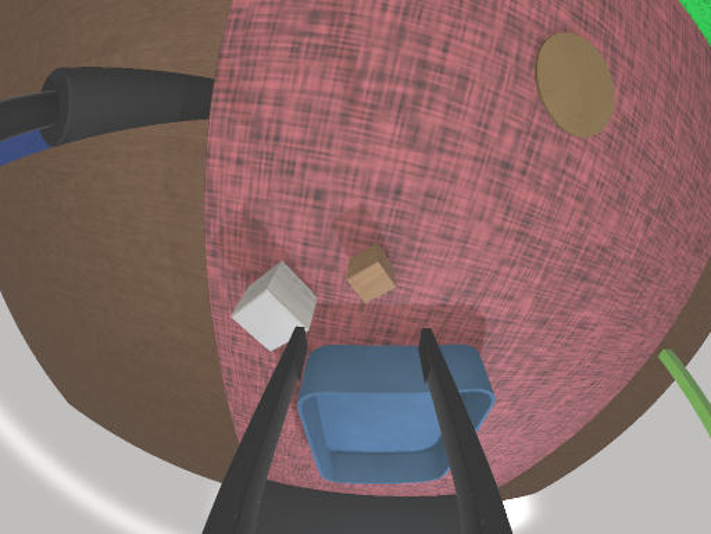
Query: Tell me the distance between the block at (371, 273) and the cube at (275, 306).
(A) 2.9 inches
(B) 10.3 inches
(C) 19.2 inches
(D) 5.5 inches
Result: A
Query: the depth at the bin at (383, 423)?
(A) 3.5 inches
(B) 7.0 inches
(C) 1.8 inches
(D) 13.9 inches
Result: D
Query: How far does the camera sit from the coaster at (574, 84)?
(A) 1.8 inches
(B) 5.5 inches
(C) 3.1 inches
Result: B
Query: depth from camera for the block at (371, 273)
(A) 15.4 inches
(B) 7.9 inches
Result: B
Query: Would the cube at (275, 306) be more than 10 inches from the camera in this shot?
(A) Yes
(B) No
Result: B
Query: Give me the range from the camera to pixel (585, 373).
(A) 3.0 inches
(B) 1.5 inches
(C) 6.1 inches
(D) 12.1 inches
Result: D
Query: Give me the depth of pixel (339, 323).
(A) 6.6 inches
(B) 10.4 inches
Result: B
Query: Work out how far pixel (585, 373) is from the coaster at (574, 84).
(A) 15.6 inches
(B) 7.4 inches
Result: A
